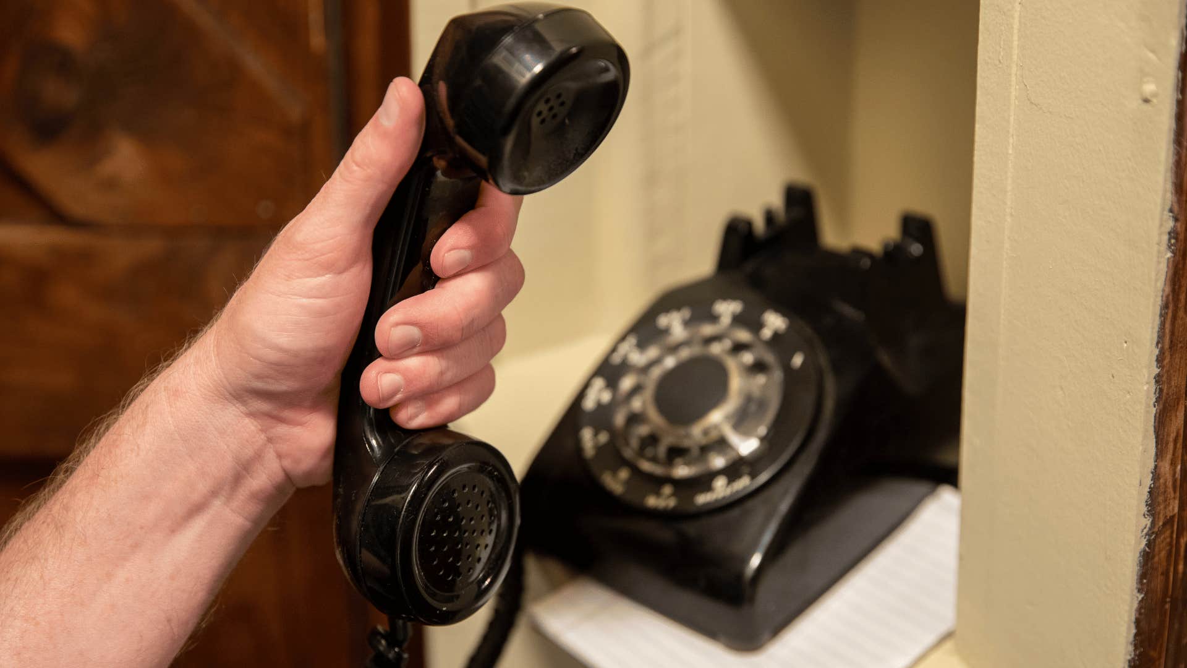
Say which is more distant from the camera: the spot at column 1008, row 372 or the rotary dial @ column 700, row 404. the rotary dial @ column 700, row 404
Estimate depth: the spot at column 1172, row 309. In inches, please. 17.3 inches
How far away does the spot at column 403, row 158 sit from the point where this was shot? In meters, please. 0.484 meters
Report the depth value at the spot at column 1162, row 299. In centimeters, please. 43.8 centimeters
